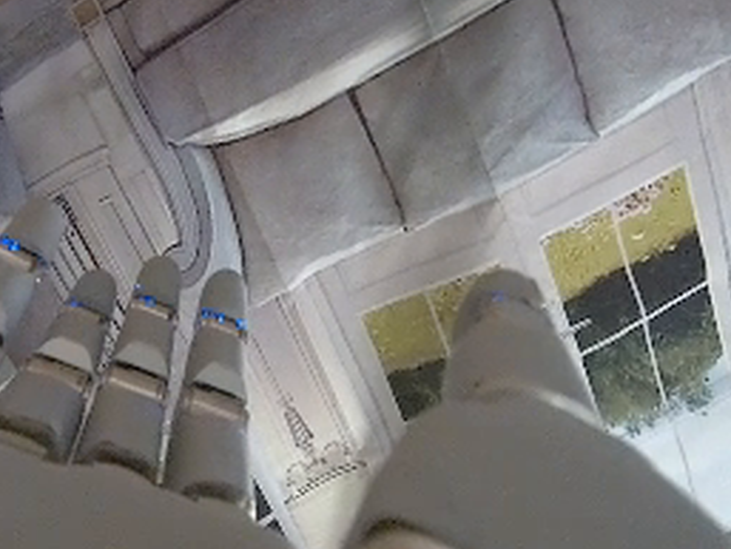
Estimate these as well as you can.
Question: Depth reading at pixel (100,209)? Roughly is fine.
Answer: 59 cm

Question: For this image, determine the depth of pixel (291,411). Roughly is fine.
Answer: 75 cm

Question: How much further from the lens than pixel (12,75) is pixel (433,345)? Roughly is fine.
Answer: 18 cm

Question: Less than 31 cm between the lens and pixel (305,7)? Answer yes or no.
Answer: no

Question: what is distance between pixel (12,75) and pixel (100,209)
Roughly is fine.
Answer: 14 cm

